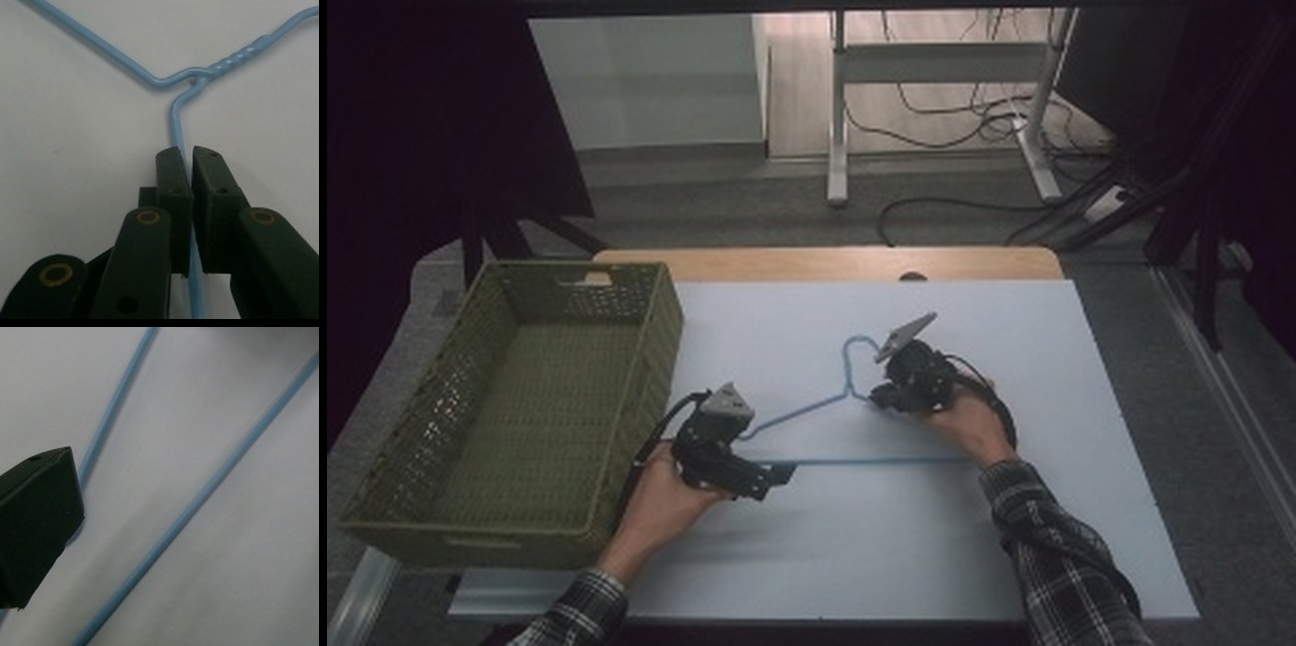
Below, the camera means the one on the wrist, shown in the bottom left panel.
Between pixel (218, 476) and pixel (43, 461), the object deeper in the scene is pixel (218, 476).
The depth of pixel (302, 610) is 12.6 centimetres.
distance from pixel (87, 384) to pixel (43, 461) is roughly 10.5 centimetres
From the viewpoint of this photo, pixel (87, 384) is 17.3 centimetres away.
Of pixel (208, 624) and pixel (238, 450), the lower depth value goes to pixel (208, 624).
